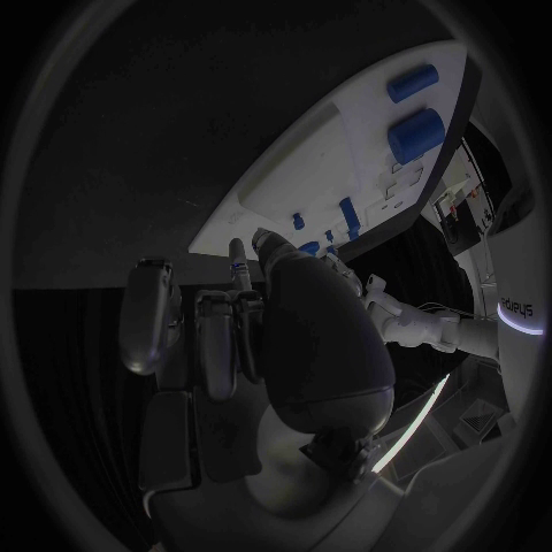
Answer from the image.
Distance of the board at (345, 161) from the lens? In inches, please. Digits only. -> 4.9
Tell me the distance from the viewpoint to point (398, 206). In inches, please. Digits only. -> 10.5
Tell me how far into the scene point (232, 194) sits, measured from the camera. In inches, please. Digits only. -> 5.6
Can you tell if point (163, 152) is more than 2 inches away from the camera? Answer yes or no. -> Yes.
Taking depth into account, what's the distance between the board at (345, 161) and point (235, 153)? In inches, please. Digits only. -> 4.1
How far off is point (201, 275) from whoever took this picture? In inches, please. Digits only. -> 11.8
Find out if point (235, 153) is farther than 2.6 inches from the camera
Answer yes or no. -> Yes.
